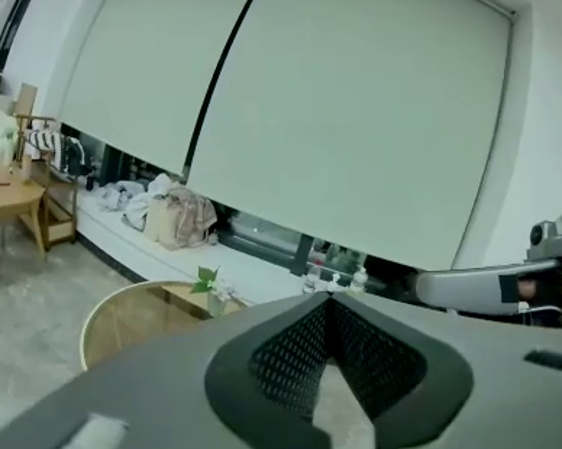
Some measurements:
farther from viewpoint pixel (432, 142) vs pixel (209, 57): Pixel (209, 57)
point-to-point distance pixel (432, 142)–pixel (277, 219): 1.004 metres
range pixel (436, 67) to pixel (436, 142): 0.478 metres
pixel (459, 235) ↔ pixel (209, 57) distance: 1.942 metres
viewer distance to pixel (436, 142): 0.970 metres
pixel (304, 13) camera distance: 0.966 metres
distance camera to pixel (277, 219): 1.279 metres
